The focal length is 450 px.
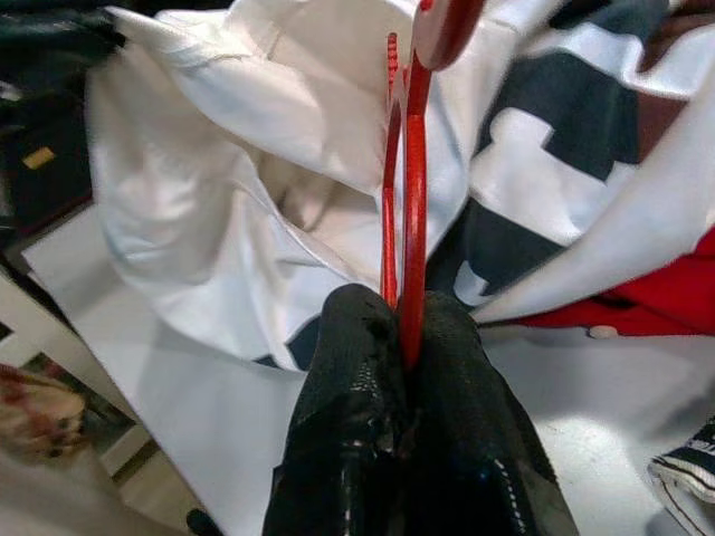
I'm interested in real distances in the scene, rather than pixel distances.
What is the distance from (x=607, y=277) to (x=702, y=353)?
0.210ft

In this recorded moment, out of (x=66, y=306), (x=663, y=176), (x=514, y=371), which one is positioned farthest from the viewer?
(x=66, y=306)

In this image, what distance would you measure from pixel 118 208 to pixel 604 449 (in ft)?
0.786

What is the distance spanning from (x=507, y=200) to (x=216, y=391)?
20.5 centimetres

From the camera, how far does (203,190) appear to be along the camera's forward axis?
0.753 feet

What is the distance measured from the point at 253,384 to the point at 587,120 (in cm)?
21.8

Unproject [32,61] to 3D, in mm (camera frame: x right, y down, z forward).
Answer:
(-102, -65, 142)

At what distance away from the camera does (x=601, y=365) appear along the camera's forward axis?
0.202 metres

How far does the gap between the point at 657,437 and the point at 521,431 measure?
156 mm

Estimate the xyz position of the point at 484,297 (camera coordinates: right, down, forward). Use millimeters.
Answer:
(54, 13, 189)

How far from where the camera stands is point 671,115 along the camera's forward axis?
15.0 cm

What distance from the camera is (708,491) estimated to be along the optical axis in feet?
0.425

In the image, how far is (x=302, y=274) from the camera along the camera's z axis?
22.8 centimetres

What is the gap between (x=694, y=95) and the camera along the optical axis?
14.9cm

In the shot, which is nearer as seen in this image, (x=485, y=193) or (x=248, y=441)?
(x=485, y=193)

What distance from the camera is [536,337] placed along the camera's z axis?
0.727 feet

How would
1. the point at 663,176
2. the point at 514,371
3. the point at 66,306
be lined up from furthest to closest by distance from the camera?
the point at 66,306, the point at 514,371, the point at 663,176

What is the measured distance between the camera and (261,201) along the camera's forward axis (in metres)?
0.234

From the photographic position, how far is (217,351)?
30.1 cm

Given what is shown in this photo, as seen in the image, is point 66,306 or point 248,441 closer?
point 248,441

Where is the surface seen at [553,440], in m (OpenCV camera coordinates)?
(0.082, 0.072, 0.187)

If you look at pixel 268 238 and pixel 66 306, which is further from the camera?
pixel 66 306

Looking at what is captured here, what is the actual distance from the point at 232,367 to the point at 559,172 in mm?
218
